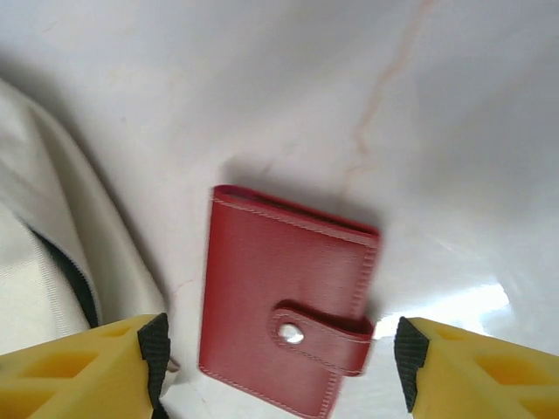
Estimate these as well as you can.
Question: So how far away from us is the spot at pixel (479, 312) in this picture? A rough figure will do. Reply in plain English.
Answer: Depth: 13 cm.

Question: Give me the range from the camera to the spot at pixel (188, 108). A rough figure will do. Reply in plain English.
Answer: 16 cm from the camera.

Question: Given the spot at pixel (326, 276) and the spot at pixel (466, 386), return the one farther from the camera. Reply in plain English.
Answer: That's the spot at pixel (326, 276).

